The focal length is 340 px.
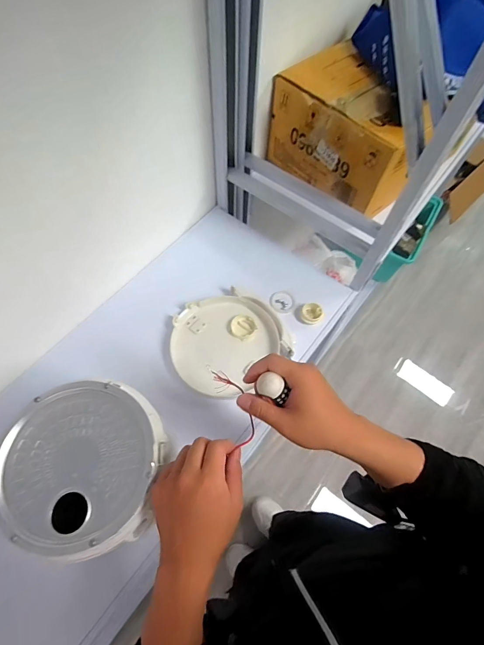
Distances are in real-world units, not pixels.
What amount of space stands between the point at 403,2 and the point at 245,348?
1.707 ft

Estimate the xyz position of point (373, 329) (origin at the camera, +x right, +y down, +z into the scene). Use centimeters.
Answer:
(67.0, 4.2, 171.8)

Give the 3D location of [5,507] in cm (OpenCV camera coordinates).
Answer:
(-26.0, 20.4, 36.0)

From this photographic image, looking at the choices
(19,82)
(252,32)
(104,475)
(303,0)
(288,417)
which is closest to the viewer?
(288,417)

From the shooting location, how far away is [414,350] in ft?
6.606

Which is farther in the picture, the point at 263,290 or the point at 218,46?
the point at 263,290

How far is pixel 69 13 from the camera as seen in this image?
1.646 feet

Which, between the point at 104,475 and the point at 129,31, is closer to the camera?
the point at 104,475

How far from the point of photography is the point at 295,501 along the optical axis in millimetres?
1355

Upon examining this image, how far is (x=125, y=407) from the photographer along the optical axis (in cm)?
41.1

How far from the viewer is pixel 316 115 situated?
72.7cm

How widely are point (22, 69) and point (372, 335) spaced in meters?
1.631

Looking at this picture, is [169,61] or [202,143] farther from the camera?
[202,143]

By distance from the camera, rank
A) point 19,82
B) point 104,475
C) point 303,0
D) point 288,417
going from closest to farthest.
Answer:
point 288,417, point 104,475, point 19,82, point 303,0

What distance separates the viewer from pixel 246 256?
817 millimetres

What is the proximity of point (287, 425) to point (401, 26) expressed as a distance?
47.4 cm

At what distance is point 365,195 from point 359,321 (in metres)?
1.030

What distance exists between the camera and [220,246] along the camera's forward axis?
0.822 metres

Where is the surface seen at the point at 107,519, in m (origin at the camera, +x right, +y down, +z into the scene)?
(-0.148, 0.217, 0.360)

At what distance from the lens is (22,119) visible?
549mm

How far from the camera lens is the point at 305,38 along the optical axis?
0.768 meters

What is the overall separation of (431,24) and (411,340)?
1844mm

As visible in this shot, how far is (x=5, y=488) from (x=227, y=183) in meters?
0.701
